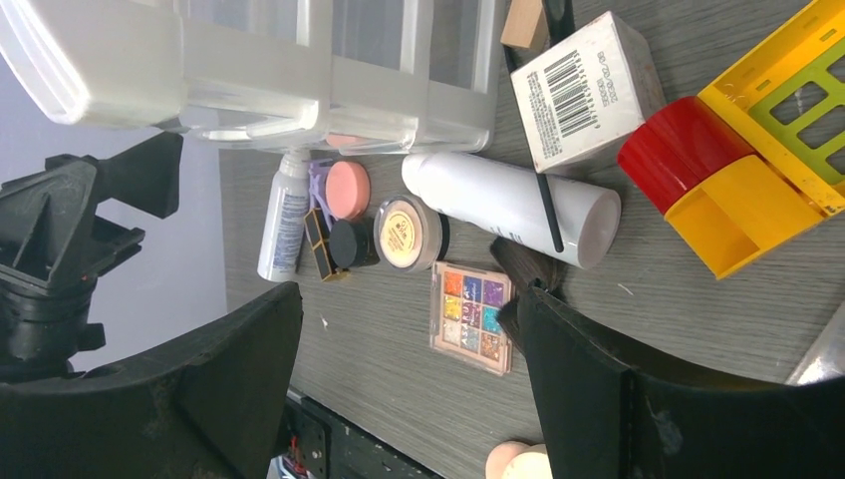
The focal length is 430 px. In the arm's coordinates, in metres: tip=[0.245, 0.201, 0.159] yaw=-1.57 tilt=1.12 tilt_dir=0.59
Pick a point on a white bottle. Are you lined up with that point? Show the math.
White bottle: pixel (479, 190)
Spot straight below the gripper: (604, 270)
Error right in the image ~ -0.057 m
Error up in the image ~ 0.047 m
Image right, in the arm's axes = (cos(yaw), sin(yaw)) = (cos(-1.57), sin(-1.57)) = (0.001, -1.000)
Image up, in the arm's axes = (-sin(yaw), cos(yaw)) = (1.000, 0.001)
Move = error right * image right + error up * image up = -0.057 * (0.001, -1.000) + 0.047 * (1.000, 0.001) = (0.047, 0.057) m
Target = tip + move = (0.245, 0.201) + (0.047, 0.057) = (0.292, 0.258) m
Length of the move = sqrt(0.047**2 + 0.057**2) = 0.074 m
Lined up (within 0.02 m)? 0.074 >= 0.02, so no
